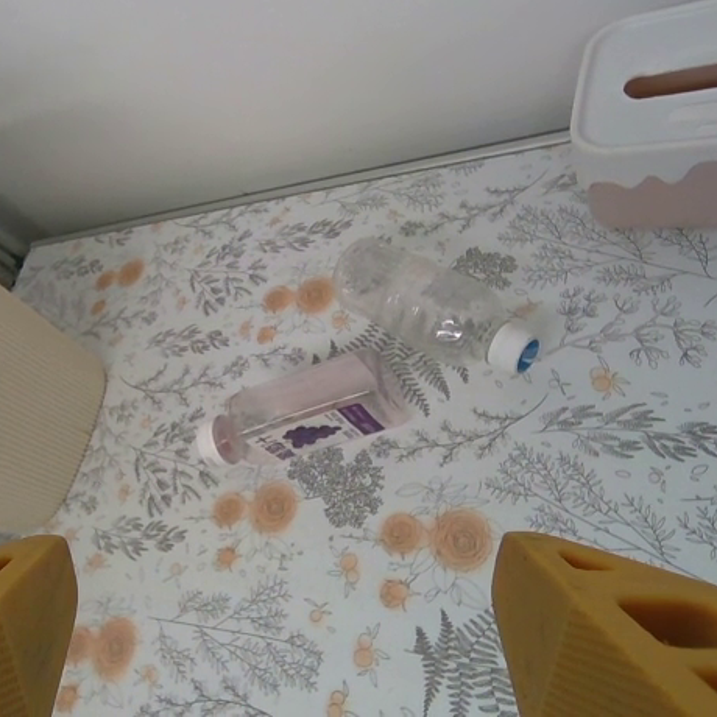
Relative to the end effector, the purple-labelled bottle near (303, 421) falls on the right.
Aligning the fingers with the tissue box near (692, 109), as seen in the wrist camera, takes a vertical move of 35 mm up.
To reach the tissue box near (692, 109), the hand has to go right.
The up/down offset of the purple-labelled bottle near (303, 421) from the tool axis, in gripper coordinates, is 174 mm down.
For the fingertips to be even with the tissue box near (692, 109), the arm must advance 323 mm.
